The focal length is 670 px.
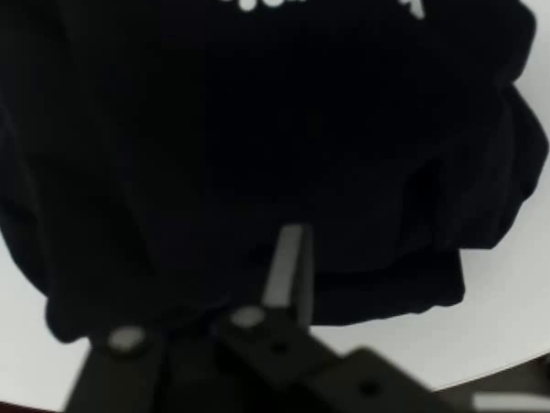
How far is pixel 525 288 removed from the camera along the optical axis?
32.8 centimetres

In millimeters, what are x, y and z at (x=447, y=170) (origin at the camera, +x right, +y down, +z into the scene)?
(62, -13, 237)

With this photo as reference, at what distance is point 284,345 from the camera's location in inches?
4.37

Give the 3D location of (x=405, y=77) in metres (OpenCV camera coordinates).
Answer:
(0.044, -0.043, 0.221)

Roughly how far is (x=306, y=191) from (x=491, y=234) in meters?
0.097

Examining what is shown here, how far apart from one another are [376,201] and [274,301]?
0.393 feet

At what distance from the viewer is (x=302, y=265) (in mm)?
140

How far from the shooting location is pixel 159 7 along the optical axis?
0.228 metres

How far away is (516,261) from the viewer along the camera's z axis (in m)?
0.325

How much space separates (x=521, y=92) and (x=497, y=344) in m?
0.132

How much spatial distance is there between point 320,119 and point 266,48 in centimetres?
3.0

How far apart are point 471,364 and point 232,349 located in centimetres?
26.6

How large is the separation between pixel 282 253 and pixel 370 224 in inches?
4.09

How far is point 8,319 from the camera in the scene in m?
0.395

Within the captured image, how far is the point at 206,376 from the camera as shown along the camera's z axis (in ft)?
0.374

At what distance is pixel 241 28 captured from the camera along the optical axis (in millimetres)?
223

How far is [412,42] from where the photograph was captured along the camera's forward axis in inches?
8.53

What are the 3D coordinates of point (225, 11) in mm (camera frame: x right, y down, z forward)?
(-16, -64, 223)
